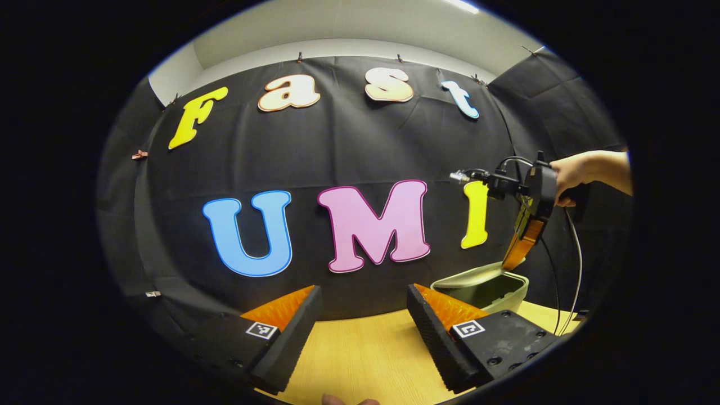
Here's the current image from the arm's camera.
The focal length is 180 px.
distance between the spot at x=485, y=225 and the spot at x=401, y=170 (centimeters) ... 44
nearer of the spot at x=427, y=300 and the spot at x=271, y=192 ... spot at x=427, y=300
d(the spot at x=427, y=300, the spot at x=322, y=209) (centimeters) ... 43
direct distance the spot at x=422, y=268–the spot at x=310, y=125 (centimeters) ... 68
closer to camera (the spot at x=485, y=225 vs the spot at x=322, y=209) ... spot at x=322, y=209
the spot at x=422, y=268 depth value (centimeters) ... 58
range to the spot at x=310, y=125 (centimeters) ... 52
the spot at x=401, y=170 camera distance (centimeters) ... 55
